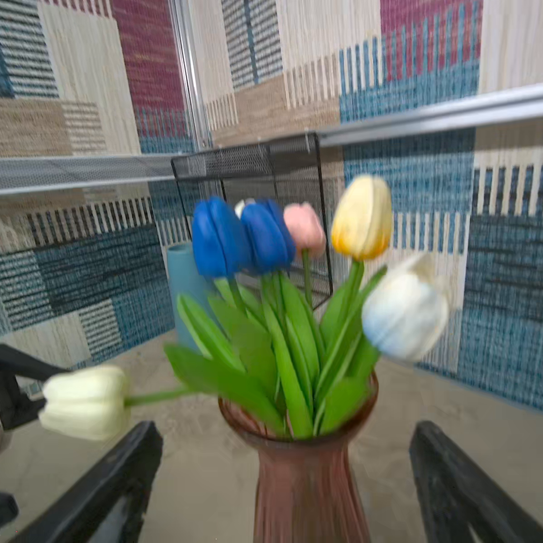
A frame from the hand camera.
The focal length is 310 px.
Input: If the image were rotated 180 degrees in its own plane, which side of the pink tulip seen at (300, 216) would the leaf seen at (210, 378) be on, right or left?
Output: right
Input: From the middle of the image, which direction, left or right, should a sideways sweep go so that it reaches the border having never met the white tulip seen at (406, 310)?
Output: left
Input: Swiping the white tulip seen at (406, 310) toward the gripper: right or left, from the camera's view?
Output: left
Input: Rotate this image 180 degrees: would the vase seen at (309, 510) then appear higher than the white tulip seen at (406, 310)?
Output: yes
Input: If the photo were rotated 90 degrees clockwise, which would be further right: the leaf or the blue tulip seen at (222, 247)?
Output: the blue tulip
